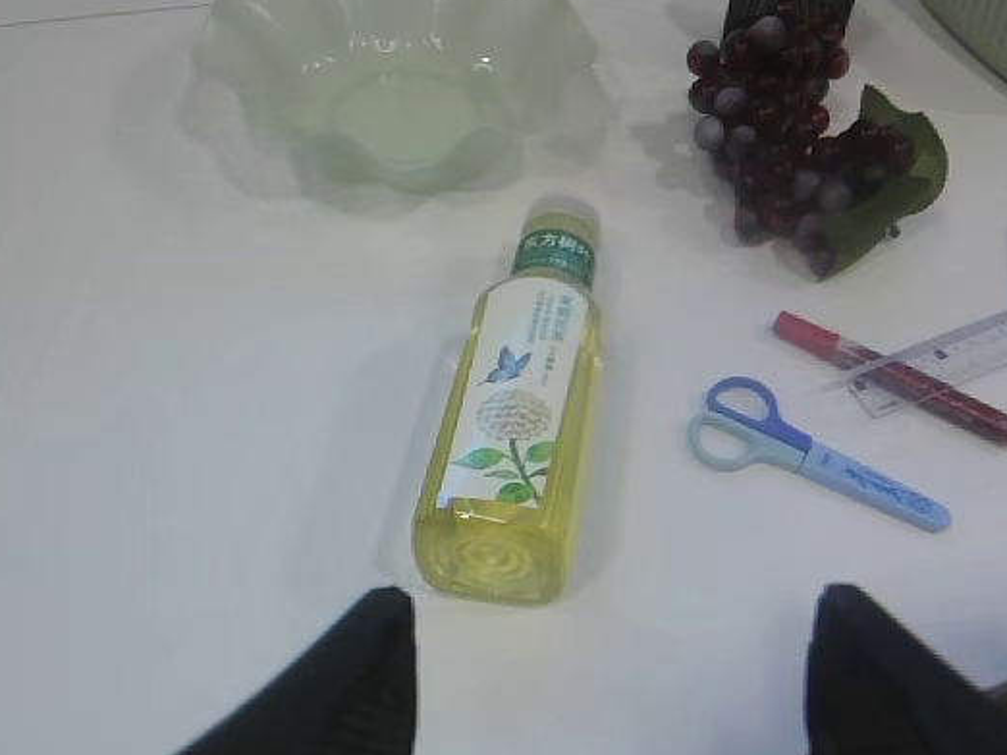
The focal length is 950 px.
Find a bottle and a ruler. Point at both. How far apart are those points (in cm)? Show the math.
Bottle: at (498, 514), depth ≈ 34.2 cm
Ruler: at (1000, 340), depth ≈ 48.7 cm
Gap in the image plane ≈ 25.2 cm
Depth gap = 48.7 − 34.2 = 14.5 cm
Distance = √(gap in the image plane² + depth gap²) = √(25.2² + 14.5²) = 29.1 cm
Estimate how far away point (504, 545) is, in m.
0.350
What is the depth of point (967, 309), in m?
0.515
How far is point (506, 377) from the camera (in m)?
0.380
